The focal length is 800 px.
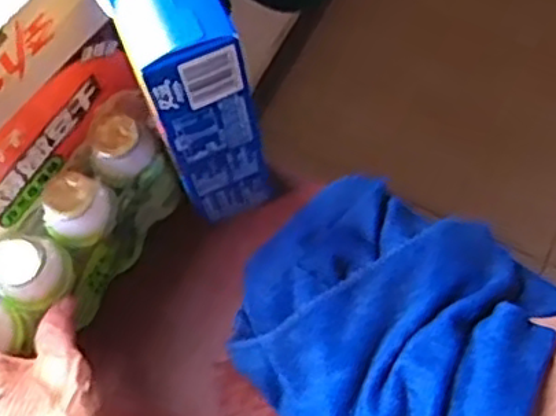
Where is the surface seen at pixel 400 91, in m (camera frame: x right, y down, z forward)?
(0.253, -0.241, 1.665)

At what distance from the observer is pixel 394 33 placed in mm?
1623

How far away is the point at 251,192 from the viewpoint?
521 millimetres

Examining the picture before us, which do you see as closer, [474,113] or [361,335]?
[361,335]

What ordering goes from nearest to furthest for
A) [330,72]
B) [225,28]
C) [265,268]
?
1. [225,28]
2. [265,268]
3. [330,72]

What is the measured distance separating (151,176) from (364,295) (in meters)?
0.145

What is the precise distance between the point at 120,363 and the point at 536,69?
147.2 cm

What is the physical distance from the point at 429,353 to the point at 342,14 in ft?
3.893

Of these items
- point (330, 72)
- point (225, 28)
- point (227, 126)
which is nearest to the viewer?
point (225, 28)

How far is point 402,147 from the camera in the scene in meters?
1.659

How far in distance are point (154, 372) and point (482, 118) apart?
1356 millimetres

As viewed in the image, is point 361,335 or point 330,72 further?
point 330,72

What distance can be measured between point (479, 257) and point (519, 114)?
4.369 ft

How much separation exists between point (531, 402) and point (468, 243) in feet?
0.349

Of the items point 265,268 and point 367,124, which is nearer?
point 265,268

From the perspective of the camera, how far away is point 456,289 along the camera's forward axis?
48.5cm

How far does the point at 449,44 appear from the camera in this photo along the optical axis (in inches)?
66.94

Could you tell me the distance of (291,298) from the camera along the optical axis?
49.0 centimetres

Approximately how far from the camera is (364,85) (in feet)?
5.349

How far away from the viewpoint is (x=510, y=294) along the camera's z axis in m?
0.491

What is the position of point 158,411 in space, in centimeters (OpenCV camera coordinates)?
(-7.4, 12.7, 49.9)

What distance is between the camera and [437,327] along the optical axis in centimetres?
46.0

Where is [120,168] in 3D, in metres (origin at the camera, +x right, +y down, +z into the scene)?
(-0.091, -0.023, 0.465)
